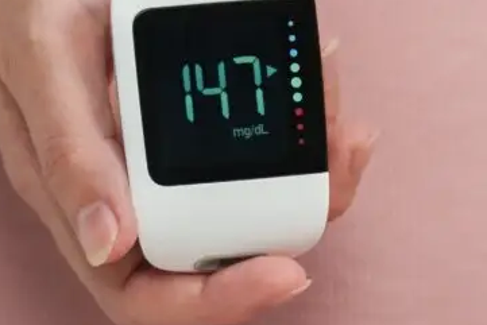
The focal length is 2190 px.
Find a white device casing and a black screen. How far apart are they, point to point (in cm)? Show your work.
White device casing: pixel (208, 204), depth ~ 57.2 cm
Black screen: pixel (231, 91), depth ~ 57.7 cm
Gap in the image plane ~ 3.0 cm
Depth gap = 57.7 - 57.2 = 0.5 cm
Distance = sqrt(gap in the image plane**2 + depth gap**2) = sqrt(3.0**2 + 0.5**2) = 3.0 cm
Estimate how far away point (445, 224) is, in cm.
64.6
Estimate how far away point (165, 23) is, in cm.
57.0
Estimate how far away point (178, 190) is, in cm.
56.9
